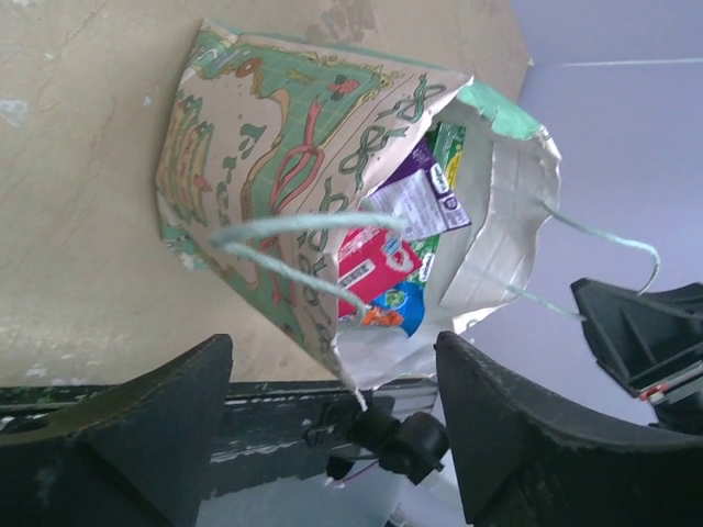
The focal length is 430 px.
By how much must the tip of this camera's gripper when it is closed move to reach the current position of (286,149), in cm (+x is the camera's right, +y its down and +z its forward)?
(-2.6, -8.1, 5.5)

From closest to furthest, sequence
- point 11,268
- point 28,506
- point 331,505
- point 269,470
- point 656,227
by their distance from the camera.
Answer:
point 28,506 < point 11,268 < point 269,470 < point 331,505 < point 656,227

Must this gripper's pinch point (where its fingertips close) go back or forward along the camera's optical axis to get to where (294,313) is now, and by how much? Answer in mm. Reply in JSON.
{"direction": "forward", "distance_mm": 72}

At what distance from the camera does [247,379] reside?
0.48 metres

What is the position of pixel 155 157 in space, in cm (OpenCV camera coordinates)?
(-15.9, -8.7, 33.5)

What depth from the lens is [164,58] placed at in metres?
0.32

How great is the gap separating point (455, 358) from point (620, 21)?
0.89 meters

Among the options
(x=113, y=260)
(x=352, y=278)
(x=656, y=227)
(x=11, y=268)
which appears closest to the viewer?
(x=352, y=278)

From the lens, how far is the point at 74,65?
0.28 metres

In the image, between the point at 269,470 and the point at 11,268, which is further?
the point at 269,470

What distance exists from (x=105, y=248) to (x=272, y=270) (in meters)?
0.18

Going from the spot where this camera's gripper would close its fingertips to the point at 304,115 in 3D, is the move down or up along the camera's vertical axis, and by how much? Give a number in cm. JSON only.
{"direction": "up", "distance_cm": 9.9}

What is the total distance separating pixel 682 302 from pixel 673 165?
59.2 centimetres

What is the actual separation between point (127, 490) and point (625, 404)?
84.2 cm

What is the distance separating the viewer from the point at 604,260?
0.79 m

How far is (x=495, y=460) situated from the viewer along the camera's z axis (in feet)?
0.30

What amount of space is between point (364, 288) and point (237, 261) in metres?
0.08

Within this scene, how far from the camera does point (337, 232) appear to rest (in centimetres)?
17.0

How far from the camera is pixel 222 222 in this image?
0.809ft

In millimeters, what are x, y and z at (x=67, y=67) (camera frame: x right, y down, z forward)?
(-189, -130, 276)

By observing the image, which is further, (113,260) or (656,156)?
(656,156)

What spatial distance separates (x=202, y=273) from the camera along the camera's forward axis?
1.299 ft

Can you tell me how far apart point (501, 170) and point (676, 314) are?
0.528 ft

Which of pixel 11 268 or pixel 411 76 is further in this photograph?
pixel 11 268

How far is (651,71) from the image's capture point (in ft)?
2.67

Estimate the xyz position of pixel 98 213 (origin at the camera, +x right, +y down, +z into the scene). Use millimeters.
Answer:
(-191, -40, 312)

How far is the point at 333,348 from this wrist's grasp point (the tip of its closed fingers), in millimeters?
55
